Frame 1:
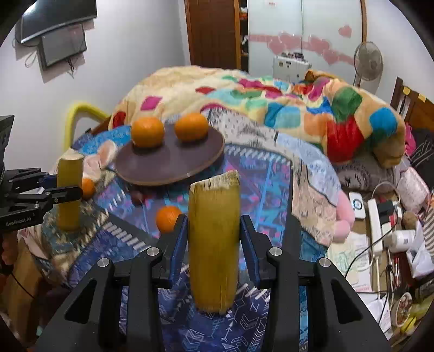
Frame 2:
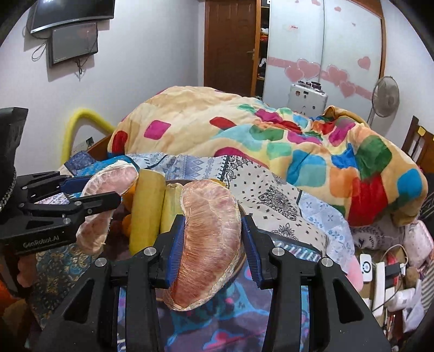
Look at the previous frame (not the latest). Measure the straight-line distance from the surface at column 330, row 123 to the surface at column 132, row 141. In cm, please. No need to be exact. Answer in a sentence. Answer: Measured in 3D, the distance from the surface at column 330, row 123 to the surface at column 132, row 141 is 55 cm.
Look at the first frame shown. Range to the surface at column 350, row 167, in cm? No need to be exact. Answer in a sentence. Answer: Along the camera's viewing axis, the surface at column 350, row 167 is 40 cm out.
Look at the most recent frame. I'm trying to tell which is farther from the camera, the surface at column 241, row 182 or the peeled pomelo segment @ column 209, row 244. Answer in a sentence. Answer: Of the two, the surface at column 241, row 182 and the peeled pomelo segment @ column 209, row 244, the farther is the surface at column 241, row 182.
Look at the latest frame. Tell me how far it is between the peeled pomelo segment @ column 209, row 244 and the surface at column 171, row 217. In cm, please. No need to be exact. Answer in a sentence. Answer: The distance from the peeled pomelo segment @ column 209, row 244 to the surface at column 171, row 217 is 8 cm.
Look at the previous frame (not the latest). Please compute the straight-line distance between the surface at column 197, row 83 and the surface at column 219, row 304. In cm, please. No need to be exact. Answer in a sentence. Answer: The vector from the surface at column 197, row 83 to the surface at column 219, row 304 has a length of 82 cm.
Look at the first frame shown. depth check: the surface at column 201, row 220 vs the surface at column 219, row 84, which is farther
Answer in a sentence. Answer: Seen from the camera, of the surface at column 201, row 220 and the surface at column 219, row 84 the further one is the surface at column 219, row 84.
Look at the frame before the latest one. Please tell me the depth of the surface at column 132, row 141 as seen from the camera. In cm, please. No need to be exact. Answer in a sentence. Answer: The distance between the lens and the surface at column 132, row 141 is 31 cm.
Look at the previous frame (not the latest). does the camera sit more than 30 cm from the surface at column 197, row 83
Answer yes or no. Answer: Yes
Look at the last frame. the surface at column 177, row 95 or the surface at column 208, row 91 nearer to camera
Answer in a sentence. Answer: Depth-wise, of the surface at column 177, row 95 and the surface at column 208, row 91, the nearer is the surface at column 177, row 95.
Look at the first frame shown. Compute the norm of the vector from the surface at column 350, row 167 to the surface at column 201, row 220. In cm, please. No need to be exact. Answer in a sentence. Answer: Going straight from the surface at column 350, row 167 to the surface at column 201, row 220 covers 54 cm.
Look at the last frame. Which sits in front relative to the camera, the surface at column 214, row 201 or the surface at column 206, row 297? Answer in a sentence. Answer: Between the surface at column 214, row 201 and the surface at column 206, row 297, the lens is nearest to the surface at column 206, row 297.
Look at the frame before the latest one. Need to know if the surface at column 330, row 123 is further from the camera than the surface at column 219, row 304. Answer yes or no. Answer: Yes
